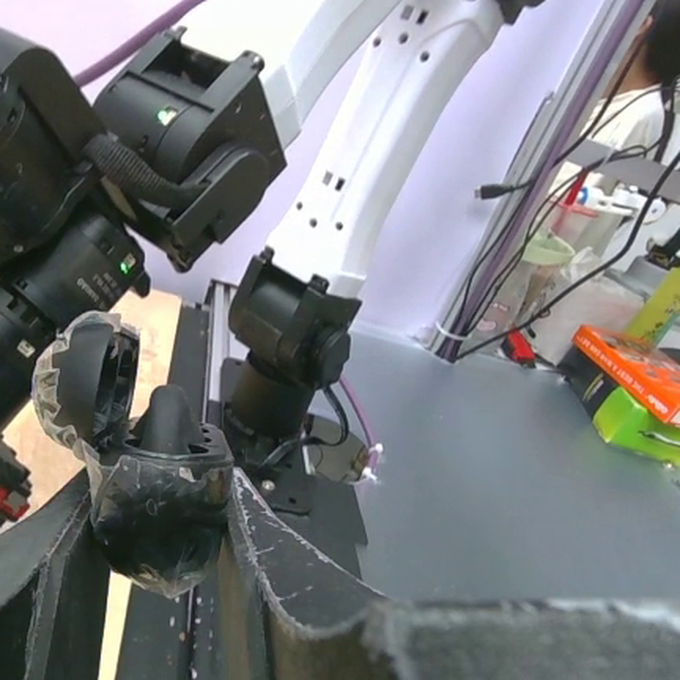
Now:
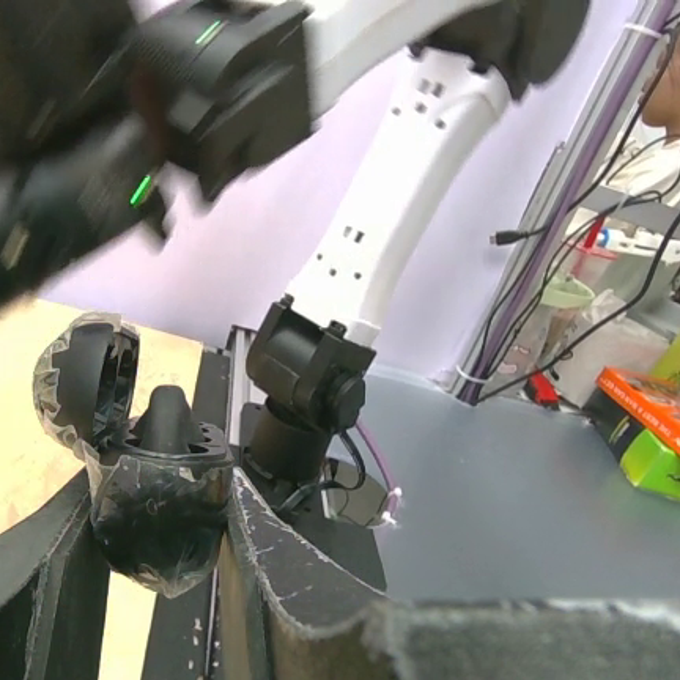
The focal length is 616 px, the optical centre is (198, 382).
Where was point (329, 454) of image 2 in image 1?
[311, 409]
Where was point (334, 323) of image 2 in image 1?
[316, 277]
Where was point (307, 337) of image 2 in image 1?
[289, 291]
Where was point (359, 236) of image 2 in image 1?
[340, 184]
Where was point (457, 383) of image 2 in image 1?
[436, 340]
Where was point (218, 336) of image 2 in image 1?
[196, 290]
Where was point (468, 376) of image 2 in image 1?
[447, 333]
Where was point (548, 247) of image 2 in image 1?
[533, 202]
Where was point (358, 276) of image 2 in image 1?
[339, 226]
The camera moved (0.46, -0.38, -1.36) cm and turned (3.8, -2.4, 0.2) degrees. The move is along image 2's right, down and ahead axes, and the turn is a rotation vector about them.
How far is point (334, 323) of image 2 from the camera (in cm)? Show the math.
Match in image 1: (316, 277)
Lens distortion: small
With the camera's turn undone = (316, 277) rotated by (-3.8, 2.4, -0.2) degrees = (341, 317)
Disparity in x = 341 - 334 = 7 px, too small to triangulate
Estimated depth ≈ 43.5 cm
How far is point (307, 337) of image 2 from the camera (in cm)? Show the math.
Match in image 1: (289, 291)
Lens distortion: small
With the camera's turn undone = (289, 291) rotated by (-3.8, 2.4, -0.2) degrees = (315, 332)
Disparity in x = 315 - 307 = 8 px, too small to triangulate
Estimated depth ≈ 44.7 cm
